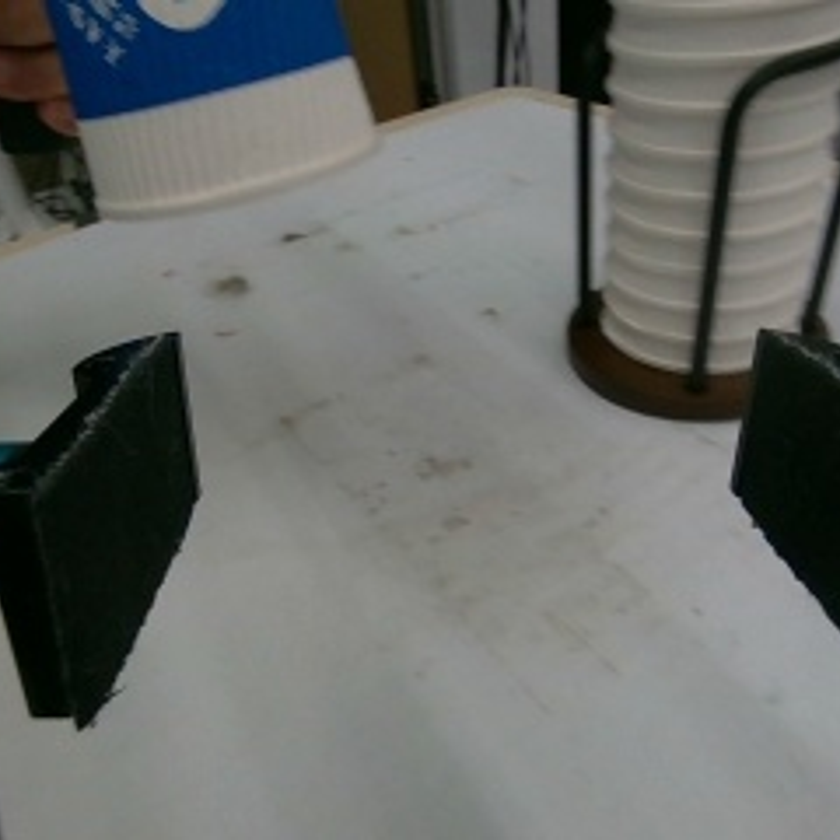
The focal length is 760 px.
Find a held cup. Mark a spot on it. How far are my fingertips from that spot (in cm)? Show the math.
Where the fingertips would meet: at (465, 463), depth: about 11.2 cm
Held cup: at (208, 89), depth: about 16.7 cm
Ahead = object depth - fingertip depth = 16.7 - 11.2 = 5.5 cm
Right of the fingertips: about -5.2 cm
Down from the fingertips: about -7.9 cm
Total distance = sqrt(ahead^2 + right^2 + down^2) = sqrt(5.5^2 + (-5.2)^2 + (-7.9)^2) = 10.9 cm
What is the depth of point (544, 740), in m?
0.199
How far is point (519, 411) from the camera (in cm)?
31.1
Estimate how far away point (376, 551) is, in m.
0.260
